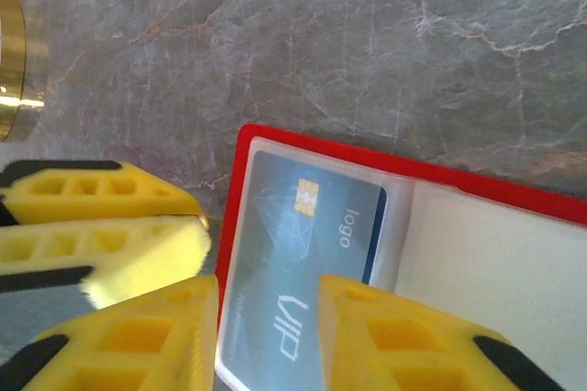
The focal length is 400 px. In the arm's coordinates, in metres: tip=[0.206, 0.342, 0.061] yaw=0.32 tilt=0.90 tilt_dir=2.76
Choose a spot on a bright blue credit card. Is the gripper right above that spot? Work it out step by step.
Bright blue credit card: pixel (311, 219)
Where the gripper would land: (344, 270)
Error right in the picture ≈ -0.012 m
Error up in the picture ≈ 0.015 m
Picture right, in the arm's axes = (cos(yaw), sin(yaw)) = (cos(0.32), sin(0.32)) = (0.949, 0.315)
Picture up, in the arm's axes = (-sin(yaw), cos(yaw)) = (-0.315, 0.949)
Move = error right × picture right + error up × picture up = -0.012 × (0.949, 0.315) + 0.015 × (-0.315, 0.949) = (-0.016, 0.010) m
Target = tip + move = (0.206, 0.342) + (-0.016, 0.010) = (0.190, 0.352) m
Distance to move = √((-0.016)² + 0.010²) = 0.019 m
Lined up (within 0.02 m)? 0.019 < 0.02, so yes
